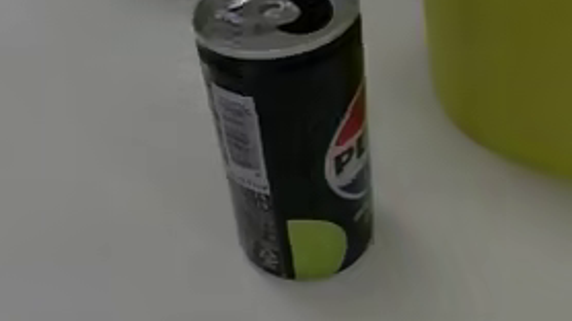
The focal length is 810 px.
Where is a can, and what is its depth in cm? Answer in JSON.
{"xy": [282, 77], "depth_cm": 23.9}
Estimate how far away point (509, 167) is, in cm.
32.6
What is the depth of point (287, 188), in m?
0.268
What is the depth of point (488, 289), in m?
0.285
